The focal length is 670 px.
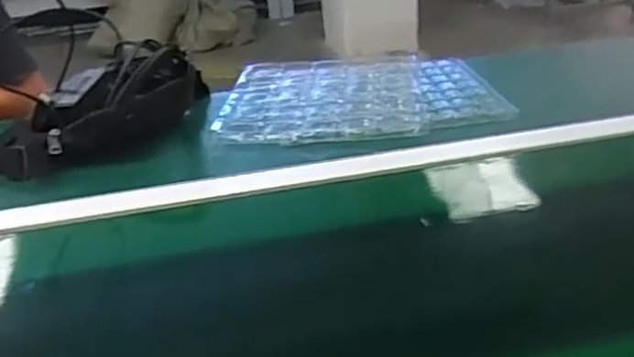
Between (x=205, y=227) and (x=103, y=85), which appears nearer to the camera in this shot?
(x=103, y=85)

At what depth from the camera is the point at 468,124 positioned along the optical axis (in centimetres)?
83.8

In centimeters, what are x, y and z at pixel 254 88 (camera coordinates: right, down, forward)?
(-9.2, -13.2, 98.3)

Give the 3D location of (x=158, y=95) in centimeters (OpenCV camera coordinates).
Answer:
(-20.3, -10.6, 85.8)

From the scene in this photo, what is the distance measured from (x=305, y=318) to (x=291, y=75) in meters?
0.49

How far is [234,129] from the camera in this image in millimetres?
849

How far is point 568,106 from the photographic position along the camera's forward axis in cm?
182.3

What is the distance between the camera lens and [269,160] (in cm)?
84.6

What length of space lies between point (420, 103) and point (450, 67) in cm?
17.0

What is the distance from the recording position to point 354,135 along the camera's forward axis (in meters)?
0.82

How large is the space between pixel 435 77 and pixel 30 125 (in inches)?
22.22

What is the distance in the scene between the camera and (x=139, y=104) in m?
0.84

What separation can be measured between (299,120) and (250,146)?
7.1cm

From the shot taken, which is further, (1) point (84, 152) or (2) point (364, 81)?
(2) point (364, 81)

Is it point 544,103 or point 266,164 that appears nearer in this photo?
point 266,164

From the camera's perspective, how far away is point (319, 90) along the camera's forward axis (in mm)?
962

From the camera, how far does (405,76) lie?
996mm

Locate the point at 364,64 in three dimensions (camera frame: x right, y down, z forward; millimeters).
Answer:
(74, -180, 1060)

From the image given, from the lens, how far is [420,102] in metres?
0.91

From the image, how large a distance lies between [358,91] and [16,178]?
45.8 centimetres

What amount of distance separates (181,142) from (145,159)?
2.43 inches

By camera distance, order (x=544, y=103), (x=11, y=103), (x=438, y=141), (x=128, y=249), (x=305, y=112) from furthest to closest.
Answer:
(x=544, y=103) > (x=11, y=103) > (x=128, y=249) > (x=305, y=112) > (x=438, y=141)

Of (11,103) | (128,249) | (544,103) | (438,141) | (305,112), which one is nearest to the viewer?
(438,141)
